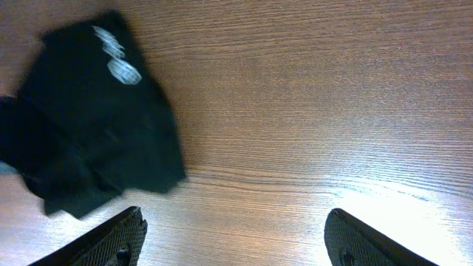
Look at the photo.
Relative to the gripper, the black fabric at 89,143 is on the left.
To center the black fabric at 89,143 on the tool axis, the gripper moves 7.2 inches to the left and 2.6 inches down.
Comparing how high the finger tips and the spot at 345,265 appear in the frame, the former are higher.
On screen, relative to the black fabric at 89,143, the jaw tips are lower.
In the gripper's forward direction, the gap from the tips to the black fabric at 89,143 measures 7.6 inches.
